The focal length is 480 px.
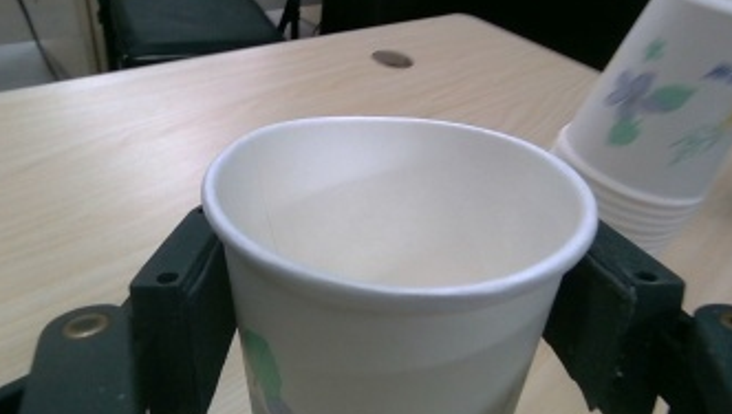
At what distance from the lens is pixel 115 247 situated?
0.270 meters

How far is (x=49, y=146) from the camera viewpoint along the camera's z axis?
1.071 ft

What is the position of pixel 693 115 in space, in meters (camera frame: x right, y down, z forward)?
(0.133, -0.037, 0.201)

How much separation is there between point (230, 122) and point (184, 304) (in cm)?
34.4

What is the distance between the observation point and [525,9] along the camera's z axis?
47.33 inches

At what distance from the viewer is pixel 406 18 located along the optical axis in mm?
1542

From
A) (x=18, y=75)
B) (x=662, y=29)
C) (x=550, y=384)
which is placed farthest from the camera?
(x=18, y=75)

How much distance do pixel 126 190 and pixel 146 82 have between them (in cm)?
15.5

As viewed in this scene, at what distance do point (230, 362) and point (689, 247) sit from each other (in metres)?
0.348

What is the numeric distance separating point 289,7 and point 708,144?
1.100 m

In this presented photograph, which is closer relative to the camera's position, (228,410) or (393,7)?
(228,410)

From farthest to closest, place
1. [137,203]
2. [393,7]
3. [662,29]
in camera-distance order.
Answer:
[393,7], [137,203], [662,29]

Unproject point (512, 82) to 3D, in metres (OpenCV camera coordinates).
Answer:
(0.170, -0.146, 0.566)

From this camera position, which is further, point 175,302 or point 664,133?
point 664,133

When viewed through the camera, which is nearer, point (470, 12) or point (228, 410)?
point (228, 410)

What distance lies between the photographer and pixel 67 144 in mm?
331

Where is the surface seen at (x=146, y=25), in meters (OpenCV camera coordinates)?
(-0.504, -0.418, 1.058)

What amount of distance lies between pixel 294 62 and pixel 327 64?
1.40 inches

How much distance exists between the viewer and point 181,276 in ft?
0.231

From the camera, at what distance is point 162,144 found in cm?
35.2

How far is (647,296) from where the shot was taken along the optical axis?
0.071 meters

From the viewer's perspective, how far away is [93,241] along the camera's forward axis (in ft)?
0.886

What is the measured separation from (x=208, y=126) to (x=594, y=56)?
3.298 feet
